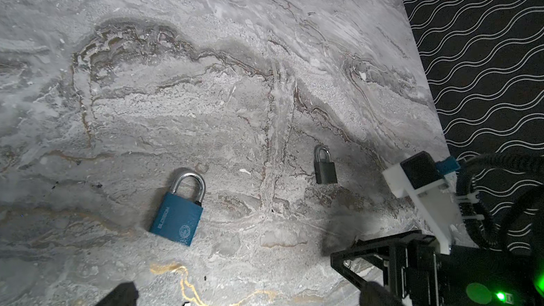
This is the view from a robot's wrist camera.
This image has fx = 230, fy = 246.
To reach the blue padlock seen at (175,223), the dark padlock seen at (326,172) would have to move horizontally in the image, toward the left.
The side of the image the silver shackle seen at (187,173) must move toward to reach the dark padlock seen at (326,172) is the right.
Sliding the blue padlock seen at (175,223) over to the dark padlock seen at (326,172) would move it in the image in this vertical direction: up.
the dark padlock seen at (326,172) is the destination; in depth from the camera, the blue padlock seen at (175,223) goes farther
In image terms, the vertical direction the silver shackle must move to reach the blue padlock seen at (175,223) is down.
